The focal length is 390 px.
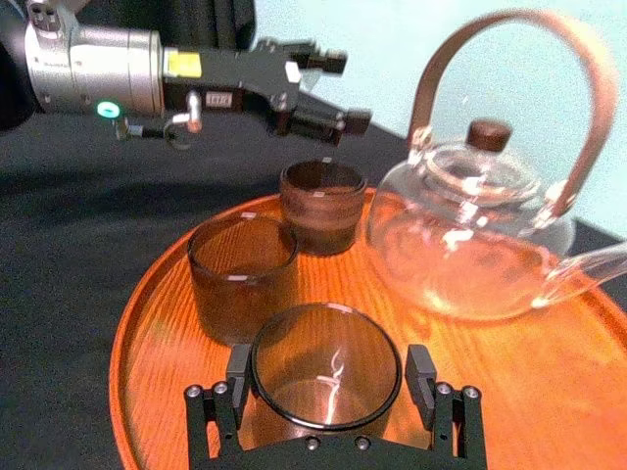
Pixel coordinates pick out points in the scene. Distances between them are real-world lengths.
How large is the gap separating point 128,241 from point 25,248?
0.080 m

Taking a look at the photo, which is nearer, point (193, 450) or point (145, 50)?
point (193, 450)

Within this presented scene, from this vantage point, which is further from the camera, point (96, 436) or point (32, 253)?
point (32, 253)

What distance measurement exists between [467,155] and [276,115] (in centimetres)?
13.7

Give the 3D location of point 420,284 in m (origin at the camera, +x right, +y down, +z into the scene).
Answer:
(0.072, 0.030, 0.265)

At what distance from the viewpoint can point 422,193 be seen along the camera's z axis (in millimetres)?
266

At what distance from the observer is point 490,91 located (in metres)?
0.463

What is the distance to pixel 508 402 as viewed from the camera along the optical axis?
22.2 cm

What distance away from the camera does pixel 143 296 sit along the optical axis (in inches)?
10.36

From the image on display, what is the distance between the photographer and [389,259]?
276 mm

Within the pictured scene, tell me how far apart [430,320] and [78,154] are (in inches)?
17.89

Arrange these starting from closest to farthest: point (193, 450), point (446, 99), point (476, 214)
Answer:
point (193, 450)
point (476, 214)
point (446, 99)

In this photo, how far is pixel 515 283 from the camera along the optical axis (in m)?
0.246

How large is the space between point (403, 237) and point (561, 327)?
132mm

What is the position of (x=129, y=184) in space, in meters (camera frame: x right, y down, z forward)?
(-0.201, -0.061, 0.416)

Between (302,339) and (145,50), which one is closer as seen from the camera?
(302,339)

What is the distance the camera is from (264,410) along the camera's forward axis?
16.0cm

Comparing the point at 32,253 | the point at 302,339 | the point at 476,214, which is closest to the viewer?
the point at 302,339

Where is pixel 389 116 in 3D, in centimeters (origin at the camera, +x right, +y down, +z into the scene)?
(11.7, -19.8, 61.0)

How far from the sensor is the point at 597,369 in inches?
9.57

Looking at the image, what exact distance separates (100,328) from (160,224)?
0.417 feet

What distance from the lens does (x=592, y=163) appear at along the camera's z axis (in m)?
0.210

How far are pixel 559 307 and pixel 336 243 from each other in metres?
0.177
